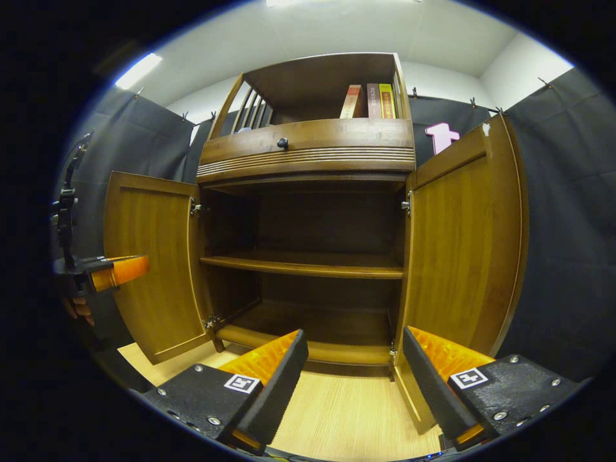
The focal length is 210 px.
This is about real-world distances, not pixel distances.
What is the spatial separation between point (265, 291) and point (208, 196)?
55.9 centimetres

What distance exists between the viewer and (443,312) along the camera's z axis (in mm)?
200

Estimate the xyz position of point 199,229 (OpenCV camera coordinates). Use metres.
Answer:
(-0.330, -0.007, 0.562)

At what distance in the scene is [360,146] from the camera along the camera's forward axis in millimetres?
403

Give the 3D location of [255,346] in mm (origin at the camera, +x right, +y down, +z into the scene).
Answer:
(-176, 383, 510)

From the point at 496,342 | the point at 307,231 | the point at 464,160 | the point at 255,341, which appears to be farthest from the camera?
the point at 307,231

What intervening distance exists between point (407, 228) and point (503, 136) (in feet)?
1.009

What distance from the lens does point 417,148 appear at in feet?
2.678

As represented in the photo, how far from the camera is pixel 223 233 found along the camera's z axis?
2.233 feet

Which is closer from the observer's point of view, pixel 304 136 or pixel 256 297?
pixel 304 136

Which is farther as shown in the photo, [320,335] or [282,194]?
[282,194]

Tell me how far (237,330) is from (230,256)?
0.950 feet

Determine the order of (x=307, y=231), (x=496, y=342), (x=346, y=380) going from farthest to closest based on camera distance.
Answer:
1. (x=307, y=231)
2. (x=346, y=380)
3. (x=496, y=342)

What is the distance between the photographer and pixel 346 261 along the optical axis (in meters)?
0.554

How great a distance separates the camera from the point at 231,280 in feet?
2.337

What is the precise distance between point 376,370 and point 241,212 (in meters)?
0.794

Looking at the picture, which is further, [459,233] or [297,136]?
[297,136]

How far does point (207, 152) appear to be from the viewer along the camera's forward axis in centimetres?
52.7

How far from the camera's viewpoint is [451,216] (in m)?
0.202

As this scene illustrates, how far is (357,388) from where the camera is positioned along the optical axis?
39.2 cm

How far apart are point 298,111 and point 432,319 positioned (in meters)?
1.094

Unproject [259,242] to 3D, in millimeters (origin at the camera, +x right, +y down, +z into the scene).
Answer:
(-219, 59, 902)

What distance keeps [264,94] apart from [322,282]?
1023 millimetres
